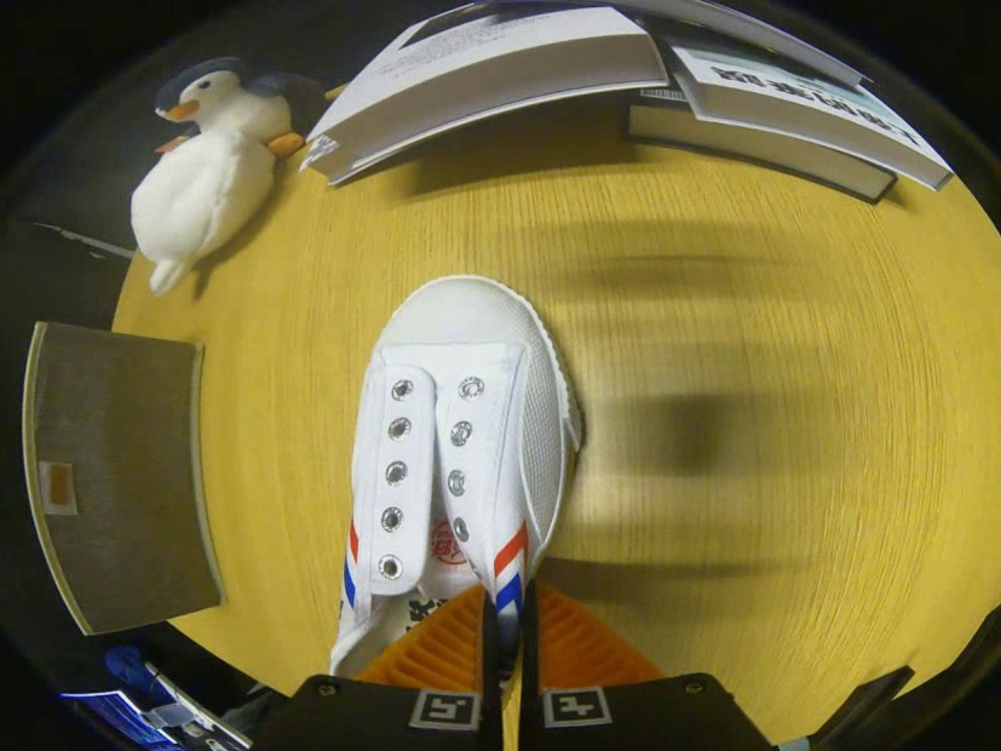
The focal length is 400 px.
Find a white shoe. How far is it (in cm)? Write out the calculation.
Location: (470, 419)
Opposite edges: (352, 469), (563, 492)
Apparent size = √((563 - 352)² + (492 - 469)²) = 212 px
Actual size ≈ 7.9 cm
Distance from the camera = focal length × actual size / apparent size = 400 × 7.9 / 212 = 14.9 cm
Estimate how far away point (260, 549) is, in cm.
21.8
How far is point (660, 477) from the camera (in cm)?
15.5
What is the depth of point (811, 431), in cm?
13.6
